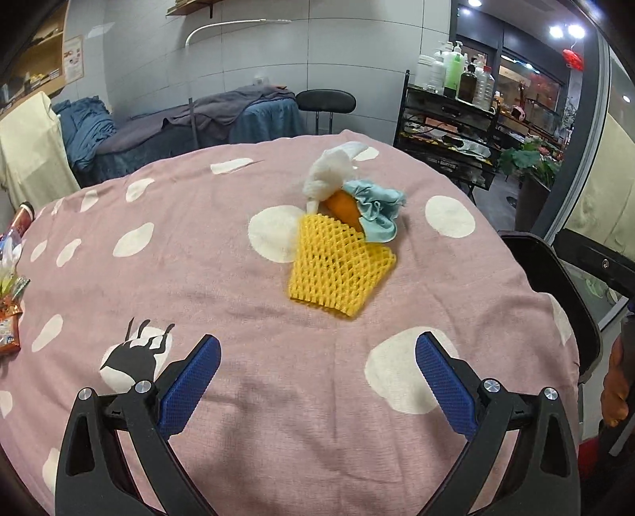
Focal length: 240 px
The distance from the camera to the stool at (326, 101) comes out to 103.4 centimetres.
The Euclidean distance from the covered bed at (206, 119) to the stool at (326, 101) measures 63.7 centimetres.
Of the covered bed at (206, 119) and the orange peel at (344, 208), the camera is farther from the covered bed.
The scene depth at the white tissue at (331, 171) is 23.0 centimetres.
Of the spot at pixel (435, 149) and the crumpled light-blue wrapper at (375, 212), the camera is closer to the crumpled light-blue wrapper at (375, 212).
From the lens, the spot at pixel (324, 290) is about 20.7 centimetres away.
